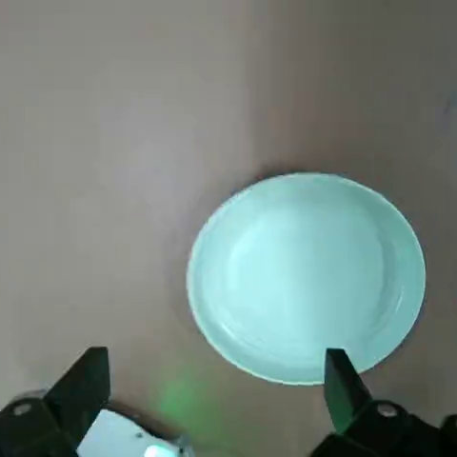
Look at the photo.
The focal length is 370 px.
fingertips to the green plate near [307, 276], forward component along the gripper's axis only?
about 16.6 centimetres
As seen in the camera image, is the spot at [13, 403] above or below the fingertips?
below
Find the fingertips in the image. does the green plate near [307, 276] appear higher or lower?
higher
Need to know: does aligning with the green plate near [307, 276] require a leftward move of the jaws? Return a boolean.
false
